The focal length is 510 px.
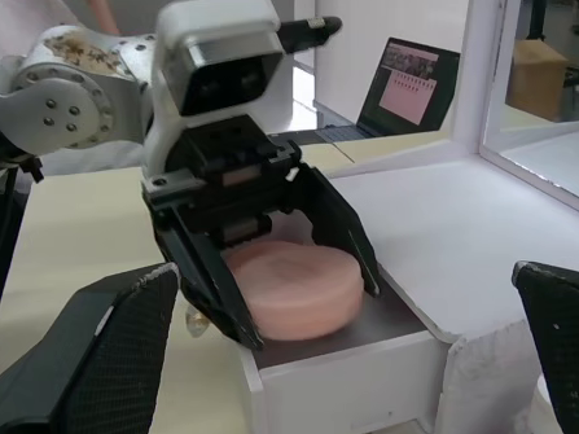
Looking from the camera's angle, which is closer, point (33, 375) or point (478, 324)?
point (33, 375)

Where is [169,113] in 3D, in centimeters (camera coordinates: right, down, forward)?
(-5.2, -4.5, 22.2)

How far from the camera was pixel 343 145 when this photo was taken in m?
0.738

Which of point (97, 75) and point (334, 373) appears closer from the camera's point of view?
point (334, 373)

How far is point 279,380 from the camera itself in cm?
18.0

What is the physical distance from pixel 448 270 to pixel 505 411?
65 millimetres

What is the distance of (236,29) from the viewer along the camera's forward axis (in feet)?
0.607

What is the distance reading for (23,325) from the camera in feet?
1.257

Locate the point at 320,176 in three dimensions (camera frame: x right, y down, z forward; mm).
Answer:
(15, -19, 242)

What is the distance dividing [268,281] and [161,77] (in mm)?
94

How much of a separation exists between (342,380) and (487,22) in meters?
0.230

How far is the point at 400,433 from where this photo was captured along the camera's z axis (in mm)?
245

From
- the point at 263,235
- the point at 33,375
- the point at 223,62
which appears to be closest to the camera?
the point at 33,375

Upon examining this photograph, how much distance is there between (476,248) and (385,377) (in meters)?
0.082

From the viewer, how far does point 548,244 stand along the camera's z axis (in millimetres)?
242

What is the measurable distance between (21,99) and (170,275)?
216 mm

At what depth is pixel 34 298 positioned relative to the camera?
0.413 meters

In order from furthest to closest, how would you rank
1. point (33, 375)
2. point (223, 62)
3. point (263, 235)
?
point (263, 235) → point (223, 62) → point (33, 375)

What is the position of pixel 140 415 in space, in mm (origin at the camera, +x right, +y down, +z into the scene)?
(-23, 31, 79)

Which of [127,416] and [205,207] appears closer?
[127,416]

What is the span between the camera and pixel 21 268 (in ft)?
1.475

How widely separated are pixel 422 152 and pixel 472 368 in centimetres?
17.9

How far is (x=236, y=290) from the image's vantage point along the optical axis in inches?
7.87
